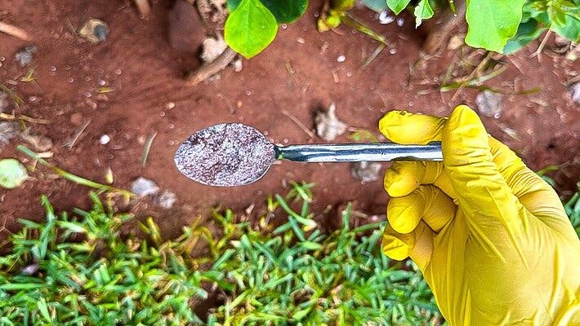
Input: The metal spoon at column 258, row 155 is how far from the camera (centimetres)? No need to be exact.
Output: Around 52 cm.
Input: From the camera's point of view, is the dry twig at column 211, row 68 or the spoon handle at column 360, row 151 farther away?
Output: The dry twig.
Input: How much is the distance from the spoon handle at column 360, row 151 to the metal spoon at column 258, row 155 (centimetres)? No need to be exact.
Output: Around 8 cm.
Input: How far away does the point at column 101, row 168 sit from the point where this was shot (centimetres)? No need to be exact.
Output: Around 59 cm.
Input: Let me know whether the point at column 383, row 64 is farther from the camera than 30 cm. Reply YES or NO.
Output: YES.
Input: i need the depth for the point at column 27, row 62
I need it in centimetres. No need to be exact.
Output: Around 58 cm.
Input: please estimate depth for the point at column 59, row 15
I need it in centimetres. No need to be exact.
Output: Around 59 cm.
